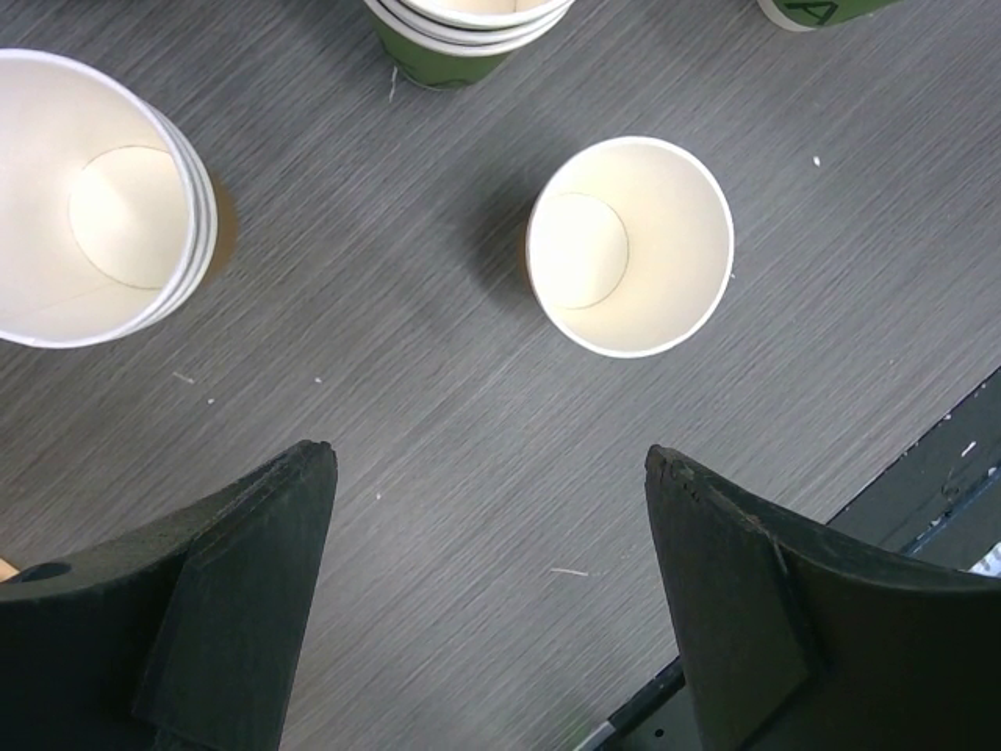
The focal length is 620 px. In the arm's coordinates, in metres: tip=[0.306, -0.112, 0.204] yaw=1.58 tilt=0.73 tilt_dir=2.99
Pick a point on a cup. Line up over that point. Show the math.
Cup: at (631, 226)
Where the gripper would land: (441, 356)
Error right in the image ≈ 0.100 m
Error up in the image ≈ 0.069 m
Image right, in the arm's axes = (cos(yaw), sin(yaw)) = (cos(1.58), sin(1.58)) = (-0.009, 1.000)
Image up, in the arm's axes = (-sin(yaw), cos(yaw)) = (-1.000, -0.009)
Move = error right × image right + error up × image up = 0.100 × (-0.009, 1.000) + 0.069 × (-1.000, -0.009) = (-0.070, 0.099) m
Goal = tip + move = (0.306, -0.112) + (-0.070, 0.099) = (0.236, -0.013) m
Distance to move = √((-0.070)² + 0.099²) = 0.121 m
Lined up before moving (within 0.02 m)? 0.121 ≥ 0.02, so no
